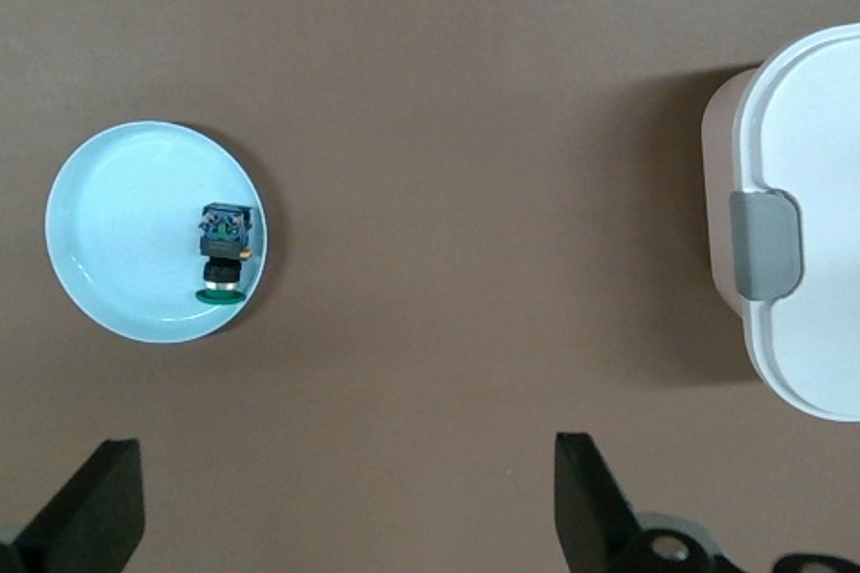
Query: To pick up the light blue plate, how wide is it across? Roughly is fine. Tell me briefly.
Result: About 18 cm, judging by the image.
